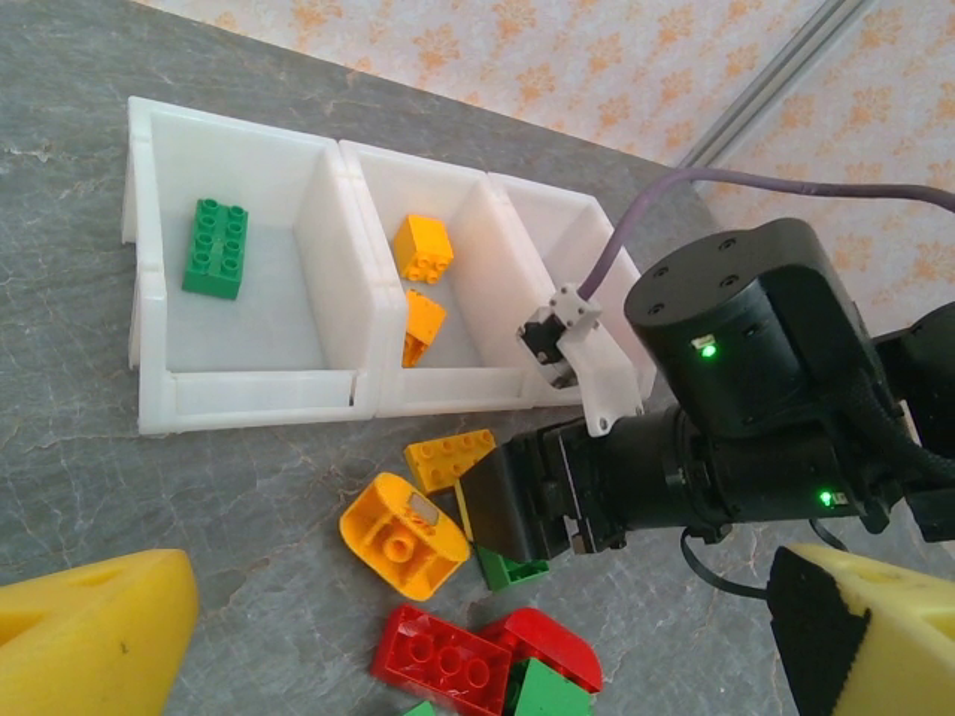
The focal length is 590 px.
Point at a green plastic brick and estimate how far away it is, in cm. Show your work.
Position in the image: (217, 249)
Edges: (191, 243), (243, 253)
Size in the image = sqrt((243 - 191)**2 + (253 - 243)**2) = 53 px
Actual size ~ 3.0 cm
Distance = focal length * actual size / size in the image = 590 * 3.0 / 53 = 33.4 cm
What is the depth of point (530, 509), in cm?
29.3
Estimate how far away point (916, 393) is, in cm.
21.7
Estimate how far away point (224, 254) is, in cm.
36.1
